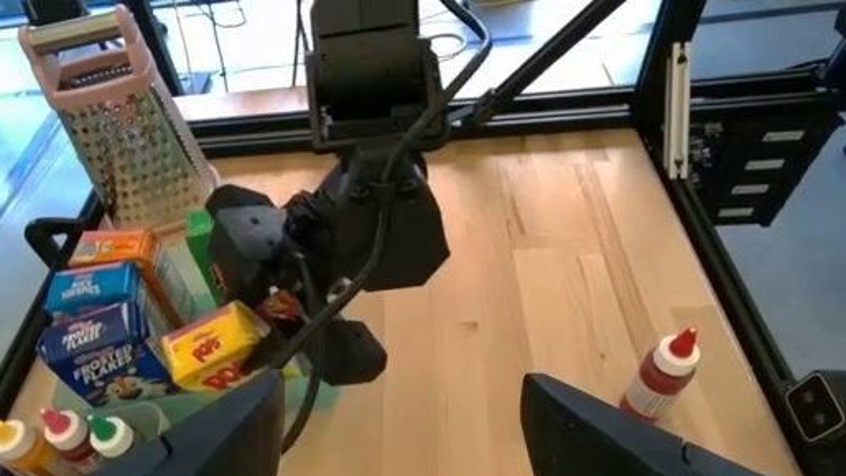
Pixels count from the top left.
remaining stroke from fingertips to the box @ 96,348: 29 cm
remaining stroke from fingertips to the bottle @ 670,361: 25 cm
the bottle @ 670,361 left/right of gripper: Right
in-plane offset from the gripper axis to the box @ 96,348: 22 cm left; 12 cm down
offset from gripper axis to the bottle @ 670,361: 22 cm right; 12 cm down
